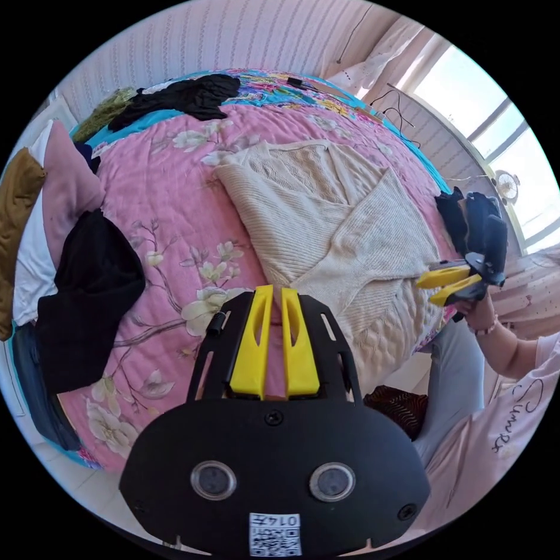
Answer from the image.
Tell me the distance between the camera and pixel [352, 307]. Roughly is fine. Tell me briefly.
It's roughly 247 mm from the lens.

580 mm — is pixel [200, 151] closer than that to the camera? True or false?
True

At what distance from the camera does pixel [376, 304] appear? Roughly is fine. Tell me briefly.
257 mm.

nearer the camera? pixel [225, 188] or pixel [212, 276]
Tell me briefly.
Pixel [212, 276].

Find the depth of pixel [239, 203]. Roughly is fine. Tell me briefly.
Depth: 244 mm.

